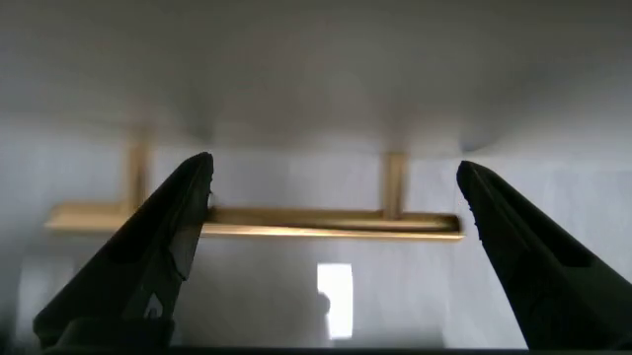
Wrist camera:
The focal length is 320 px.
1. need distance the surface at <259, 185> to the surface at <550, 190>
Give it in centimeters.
50.6 centimeters
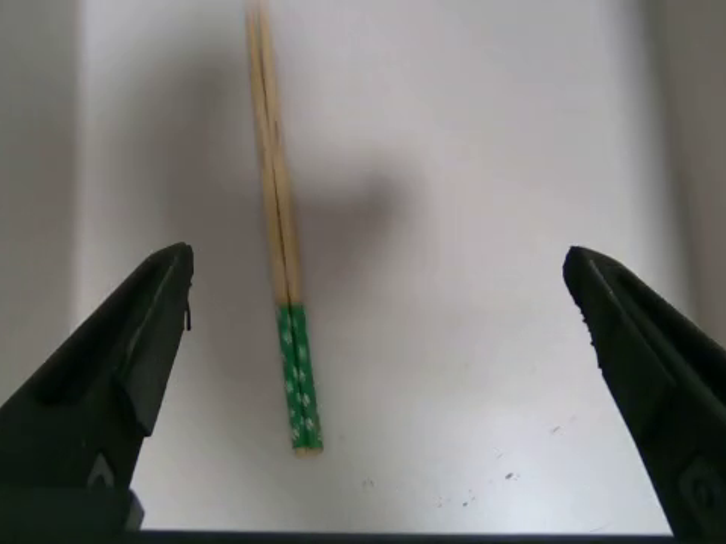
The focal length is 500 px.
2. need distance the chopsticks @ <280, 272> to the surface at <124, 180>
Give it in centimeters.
9.2 centimeters
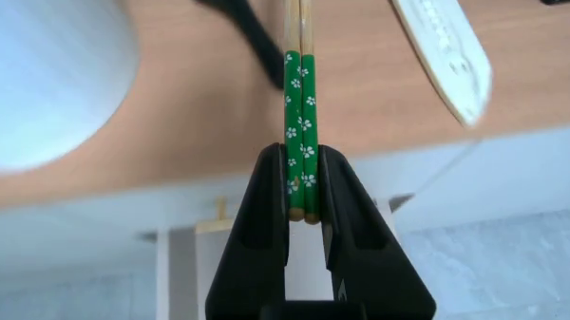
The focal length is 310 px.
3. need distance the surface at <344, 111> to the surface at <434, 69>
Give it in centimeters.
7.0 centimeters
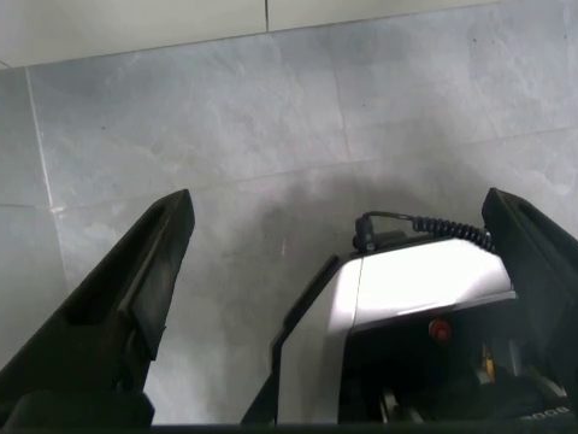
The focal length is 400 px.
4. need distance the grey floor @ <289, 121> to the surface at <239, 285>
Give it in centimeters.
32.1 centimeters
